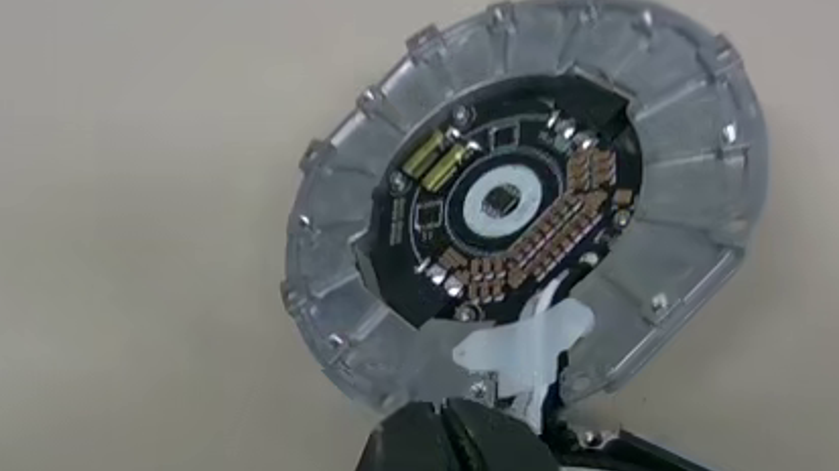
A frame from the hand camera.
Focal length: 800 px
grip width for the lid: 8 cm
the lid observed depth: 13 cm
